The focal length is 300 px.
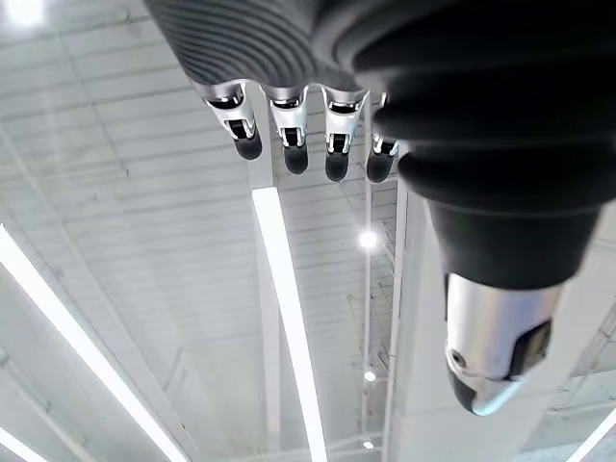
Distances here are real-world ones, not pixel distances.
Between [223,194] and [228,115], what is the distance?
5.667 feet

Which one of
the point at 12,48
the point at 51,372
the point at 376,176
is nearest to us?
the point at 376,176

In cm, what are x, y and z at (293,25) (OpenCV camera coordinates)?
(-0.5, -4.9, 6.6)

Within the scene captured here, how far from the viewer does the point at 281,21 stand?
0.06 meters

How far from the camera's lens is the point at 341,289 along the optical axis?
2573mm

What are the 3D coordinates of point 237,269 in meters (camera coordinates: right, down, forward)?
(-0.518, 0.143, 2.016)

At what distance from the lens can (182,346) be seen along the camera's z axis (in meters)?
2.29

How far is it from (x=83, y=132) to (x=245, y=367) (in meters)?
1.96

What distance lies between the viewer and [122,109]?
1458 mm

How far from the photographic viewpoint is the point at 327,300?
2.62m

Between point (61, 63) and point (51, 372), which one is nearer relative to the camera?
point (61, 63)

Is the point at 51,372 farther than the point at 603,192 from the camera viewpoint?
Yes

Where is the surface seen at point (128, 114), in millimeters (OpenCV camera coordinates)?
(-906, -652, 1473)

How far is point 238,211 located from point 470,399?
1.82 m

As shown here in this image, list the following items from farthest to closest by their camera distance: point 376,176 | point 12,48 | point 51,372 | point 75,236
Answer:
point 51,372, point 75,236, point 12,48, point 376,176

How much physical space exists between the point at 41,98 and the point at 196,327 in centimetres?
158.1

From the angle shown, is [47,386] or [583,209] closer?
[583,209]

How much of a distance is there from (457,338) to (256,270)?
202.9cm

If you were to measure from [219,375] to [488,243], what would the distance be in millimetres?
2825

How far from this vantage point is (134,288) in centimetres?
196.6

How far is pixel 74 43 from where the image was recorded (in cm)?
131.5

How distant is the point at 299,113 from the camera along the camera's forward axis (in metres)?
0.14

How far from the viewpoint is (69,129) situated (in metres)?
1.47
